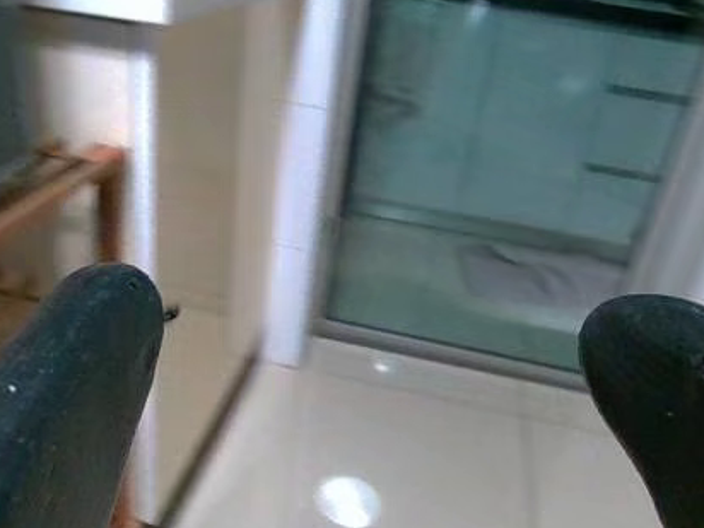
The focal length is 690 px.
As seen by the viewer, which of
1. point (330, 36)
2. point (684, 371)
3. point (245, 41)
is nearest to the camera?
point (684, 371)

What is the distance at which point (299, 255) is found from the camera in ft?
3.957

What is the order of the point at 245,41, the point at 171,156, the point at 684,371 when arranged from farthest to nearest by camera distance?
the point at 245,41 → the point at 171,156 → the point at 684,371

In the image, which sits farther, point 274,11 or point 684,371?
point 274,11

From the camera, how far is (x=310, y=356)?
1332mm

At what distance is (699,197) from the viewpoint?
3.481ft

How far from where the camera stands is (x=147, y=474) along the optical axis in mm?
887

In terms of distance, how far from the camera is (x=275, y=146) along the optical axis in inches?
42.43

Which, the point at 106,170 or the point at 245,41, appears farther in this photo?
the point at 245,41

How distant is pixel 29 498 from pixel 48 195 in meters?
0.547

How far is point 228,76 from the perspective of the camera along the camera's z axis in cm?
81.5

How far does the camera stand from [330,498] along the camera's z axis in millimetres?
1056

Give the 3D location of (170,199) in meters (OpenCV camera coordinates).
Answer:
(-0.195, -0.070, 0.723)

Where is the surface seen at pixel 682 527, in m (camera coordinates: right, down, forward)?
(0.039, 0.031, 0.082)

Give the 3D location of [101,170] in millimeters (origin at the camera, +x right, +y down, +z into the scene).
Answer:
(-228, -86, 612)

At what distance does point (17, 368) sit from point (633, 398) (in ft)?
0.240

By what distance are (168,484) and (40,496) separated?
0.968 m

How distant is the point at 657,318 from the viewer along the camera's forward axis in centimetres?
8.7

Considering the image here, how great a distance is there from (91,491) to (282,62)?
39.36 inches

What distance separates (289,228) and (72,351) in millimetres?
1120

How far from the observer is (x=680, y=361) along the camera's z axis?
7.9cm

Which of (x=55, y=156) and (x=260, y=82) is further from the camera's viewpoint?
(x=260, y=82)

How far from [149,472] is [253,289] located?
1.182ft
